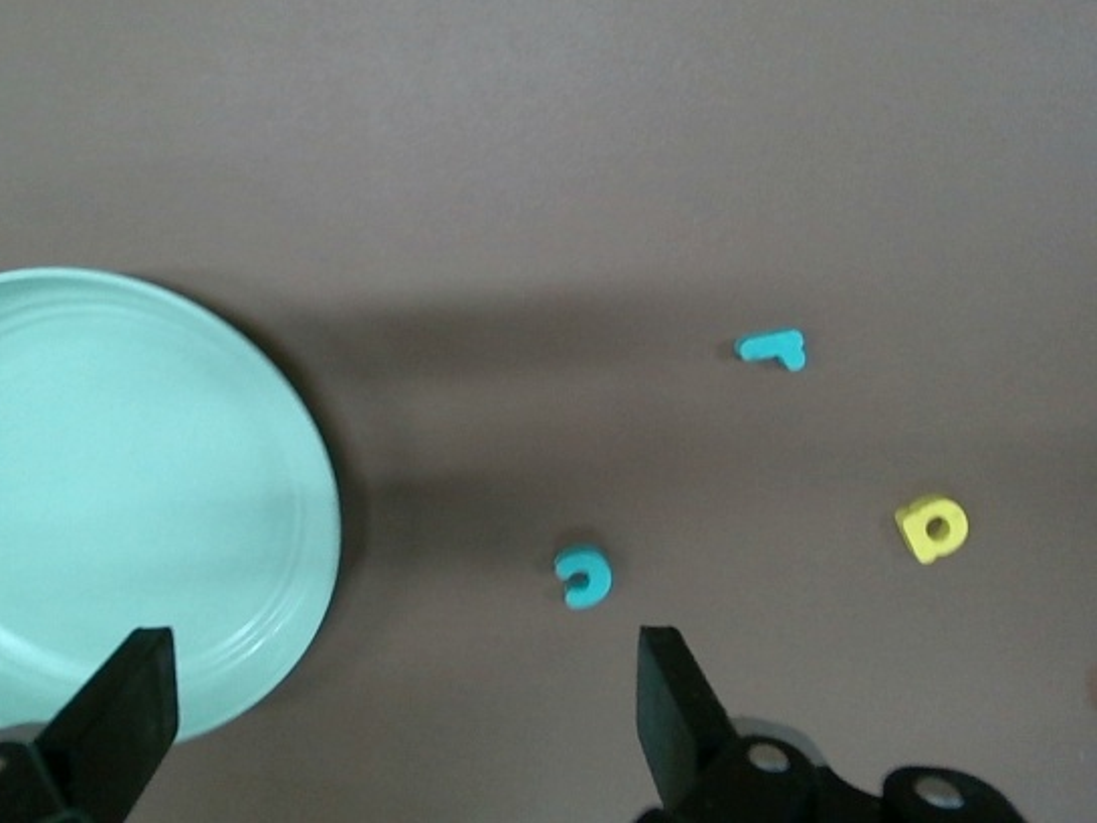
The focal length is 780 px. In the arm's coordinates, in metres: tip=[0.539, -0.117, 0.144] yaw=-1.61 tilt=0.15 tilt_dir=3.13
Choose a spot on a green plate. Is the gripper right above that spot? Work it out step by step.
Green plate: at (51, 481)
Spot straight below the gripper: (430, 412)
Offset right in the picture ≈ -0.153 m
Offset up in the picture ≈ -0.024 m
Picture right, in the arm's axes = (cos(yaw), sin(yaw)) = (cos(-1.61), sin(-1.61)) = (-0.039, -0.999)
Picture up, in the arm's axes = (-sin(yaw), cos(yaw)) = (0.999, -0.039)
Move = offset right × picture right + offset up × picture up = -0.153 × (-0.039, -0.999) + (-0.024) × (0.999, -0.039) = (-0.018, 0.154) m
Target = tip + move = (0.539, -0.117) + (-0.018, 0.154) = (0.521, 0.037) m
Length of the move = √((-0.018)² + 0.154²) = 0.155 m
Lined up (within 0.02 m)? 0.155 ≥ 0.02, so no
